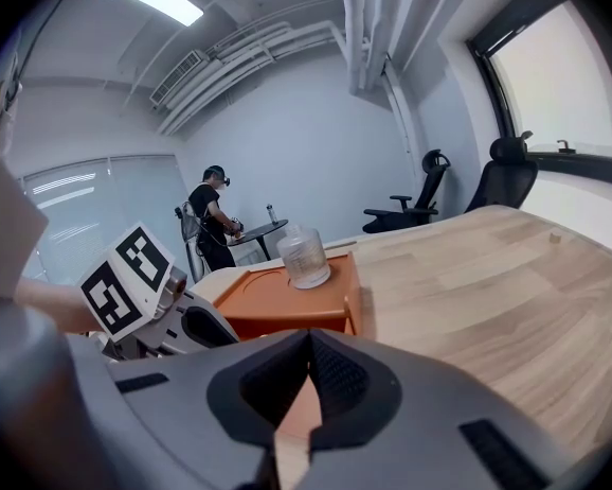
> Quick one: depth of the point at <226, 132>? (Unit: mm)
1869
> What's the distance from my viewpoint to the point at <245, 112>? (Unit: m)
1.732
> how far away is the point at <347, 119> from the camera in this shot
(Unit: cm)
154.5
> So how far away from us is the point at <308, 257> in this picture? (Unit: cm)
22.5
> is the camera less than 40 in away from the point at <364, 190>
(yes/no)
No
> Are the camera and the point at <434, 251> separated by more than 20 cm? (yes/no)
Yes
